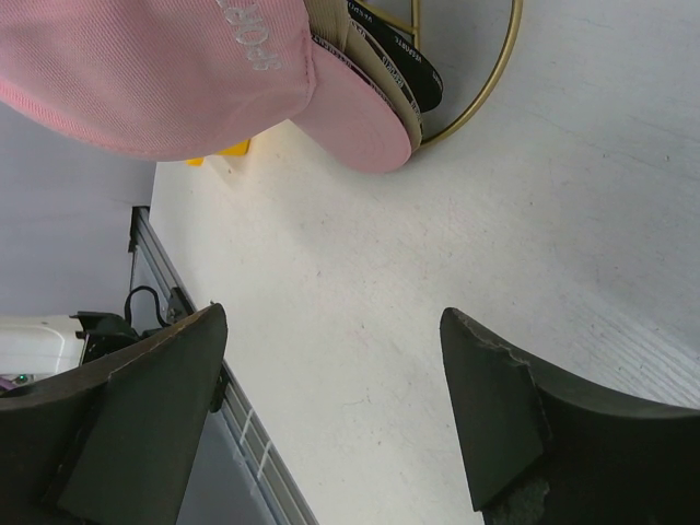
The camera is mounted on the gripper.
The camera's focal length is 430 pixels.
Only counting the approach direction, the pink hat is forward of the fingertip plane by 5 centimeters.
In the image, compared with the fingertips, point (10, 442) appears lower.
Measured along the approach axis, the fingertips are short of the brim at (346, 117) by 11 centimeters.
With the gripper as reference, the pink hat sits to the left.
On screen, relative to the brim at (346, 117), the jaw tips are lower.
